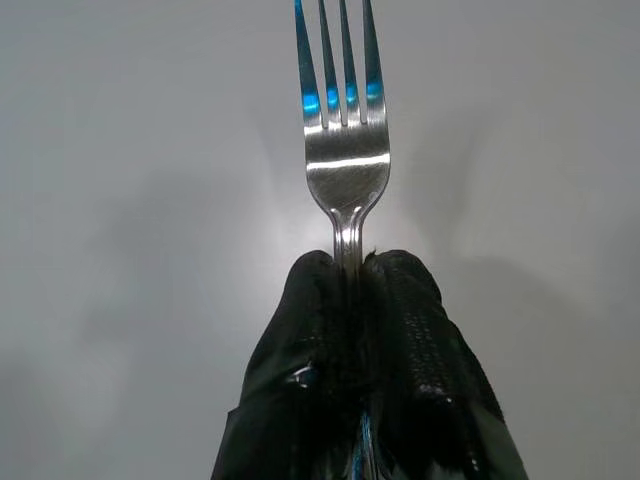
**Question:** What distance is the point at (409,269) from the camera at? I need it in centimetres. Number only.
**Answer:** 8.1

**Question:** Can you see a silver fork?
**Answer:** yes

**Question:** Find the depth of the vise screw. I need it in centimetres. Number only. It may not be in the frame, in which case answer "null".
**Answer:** null

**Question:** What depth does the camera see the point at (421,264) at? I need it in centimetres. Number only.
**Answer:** 9.0

